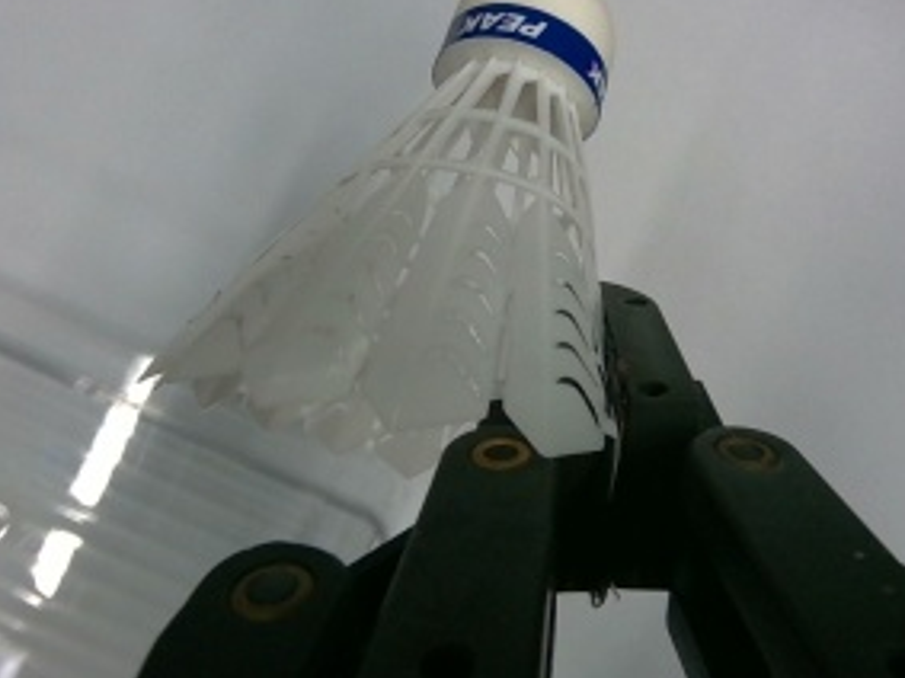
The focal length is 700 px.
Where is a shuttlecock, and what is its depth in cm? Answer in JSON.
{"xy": [388, 295], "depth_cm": 10.3}
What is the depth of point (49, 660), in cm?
23.9
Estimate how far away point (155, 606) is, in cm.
24.2
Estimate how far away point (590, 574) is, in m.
0.082
